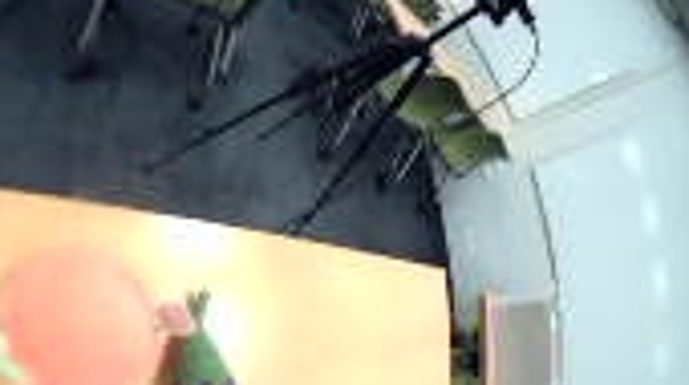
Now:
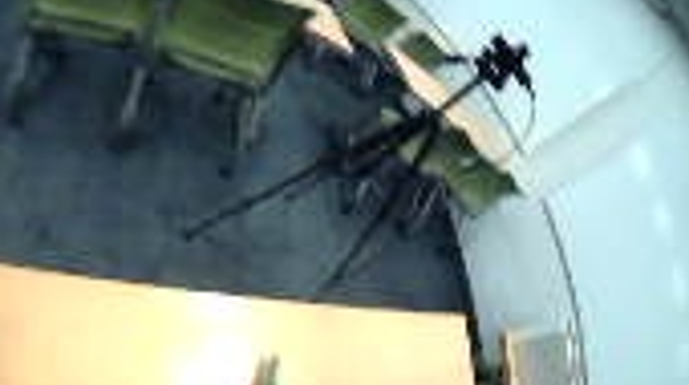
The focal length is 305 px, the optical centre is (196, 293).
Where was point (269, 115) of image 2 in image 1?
[245, 51]
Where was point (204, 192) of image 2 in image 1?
[169, 125]
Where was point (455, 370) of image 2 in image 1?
[431, 321]
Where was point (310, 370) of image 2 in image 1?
[253, 311]
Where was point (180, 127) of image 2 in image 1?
[146, 56]
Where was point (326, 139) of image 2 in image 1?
[305, 77]
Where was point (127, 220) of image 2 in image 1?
[80, 152]
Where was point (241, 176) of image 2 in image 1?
[210, 110]
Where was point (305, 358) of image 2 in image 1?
[248, 296]
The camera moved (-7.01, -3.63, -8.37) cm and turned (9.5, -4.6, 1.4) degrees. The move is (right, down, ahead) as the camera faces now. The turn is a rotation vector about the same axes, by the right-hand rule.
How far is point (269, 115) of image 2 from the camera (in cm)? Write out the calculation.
Match in image 1: (245, 51)
Lens distortion: too large to triangulate
Estimated depth: about 175.4 cm
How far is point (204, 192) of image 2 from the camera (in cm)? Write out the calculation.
Match in image 1: (169, 125)
Lens distortion: too large to triangulate
Estimated depth: about 137.3 cm
